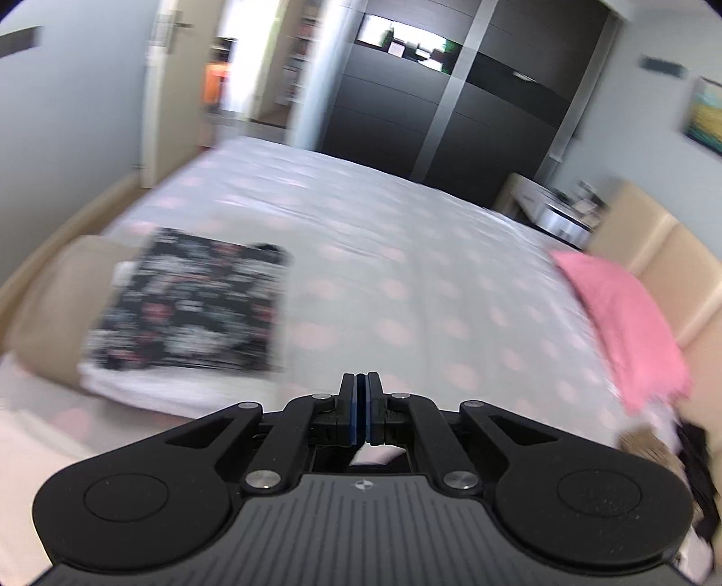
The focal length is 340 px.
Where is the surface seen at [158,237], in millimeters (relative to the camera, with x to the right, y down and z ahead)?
(-329, -101, 460)

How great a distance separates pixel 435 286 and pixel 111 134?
1.721 metres

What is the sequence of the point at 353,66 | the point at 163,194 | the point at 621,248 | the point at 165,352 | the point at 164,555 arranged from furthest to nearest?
1. the point at 353,66
2. the point at 621,248
3. the point at 163,194
4. the point at 165,352
5. the point at 164,555

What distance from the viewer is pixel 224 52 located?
2637 millimetres

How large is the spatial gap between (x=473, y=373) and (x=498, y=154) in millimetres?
2061

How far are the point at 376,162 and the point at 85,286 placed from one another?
2.203 m

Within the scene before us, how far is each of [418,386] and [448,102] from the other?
2.090 metres

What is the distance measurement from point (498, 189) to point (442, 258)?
1712 mm

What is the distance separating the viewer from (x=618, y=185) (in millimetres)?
1502

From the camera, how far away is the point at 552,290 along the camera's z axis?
113.2 cm

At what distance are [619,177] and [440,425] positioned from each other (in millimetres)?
2226

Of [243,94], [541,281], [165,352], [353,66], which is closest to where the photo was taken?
[165,352]

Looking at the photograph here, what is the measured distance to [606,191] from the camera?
5.278 feet

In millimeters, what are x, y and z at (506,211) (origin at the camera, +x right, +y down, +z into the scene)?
(997, -619, 2128)

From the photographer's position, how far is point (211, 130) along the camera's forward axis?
2.562 m

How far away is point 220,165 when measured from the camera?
105.8 centimetres

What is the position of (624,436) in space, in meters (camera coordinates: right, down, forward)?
(0.733, 0.383, 0.673)

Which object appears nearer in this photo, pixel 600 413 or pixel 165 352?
pixel 165 352

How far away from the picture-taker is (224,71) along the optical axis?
109.87 inches

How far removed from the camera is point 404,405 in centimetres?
10.1

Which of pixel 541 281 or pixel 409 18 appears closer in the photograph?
pixel 541 281

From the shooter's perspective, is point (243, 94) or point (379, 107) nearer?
point (379, 107)

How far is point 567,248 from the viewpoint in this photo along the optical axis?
1.529 metres
